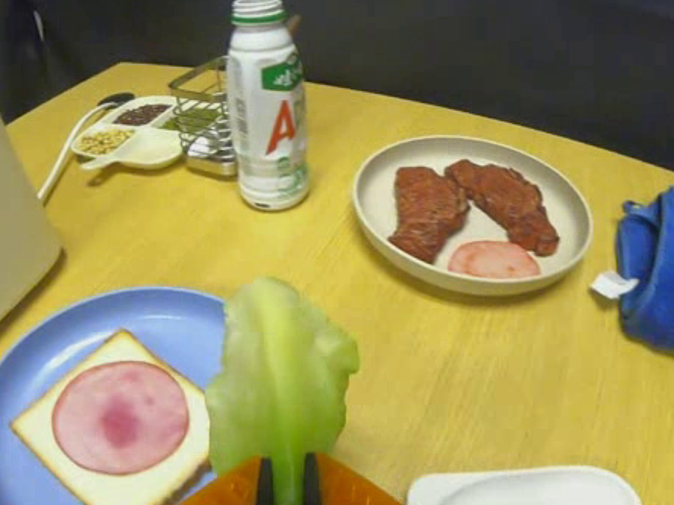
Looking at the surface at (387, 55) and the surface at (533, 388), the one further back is the surface at (387, 55).
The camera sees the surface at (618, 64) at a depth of 20.2 inches.
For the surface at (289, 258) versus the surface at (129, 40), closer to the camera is the surface at (289, 258).
